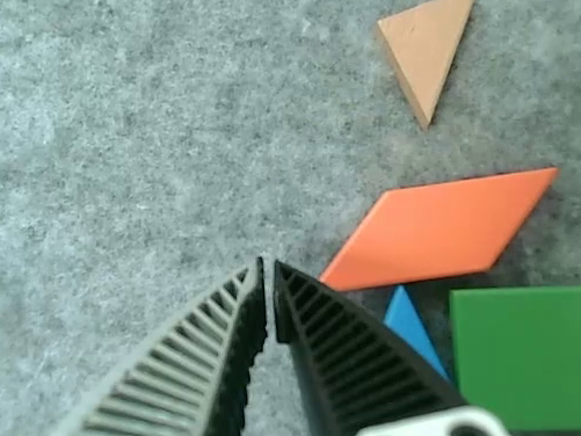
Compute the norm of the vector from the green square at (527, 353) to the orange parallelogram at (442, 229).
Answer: 38 mm
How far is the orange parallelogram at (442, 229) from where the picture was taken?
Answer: 140 mm
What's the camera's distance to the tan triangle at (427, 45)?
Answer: 157 mm
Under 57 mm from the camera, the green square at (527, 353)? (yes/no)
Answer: no
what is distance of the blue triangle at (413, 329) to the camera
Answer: 135 mm
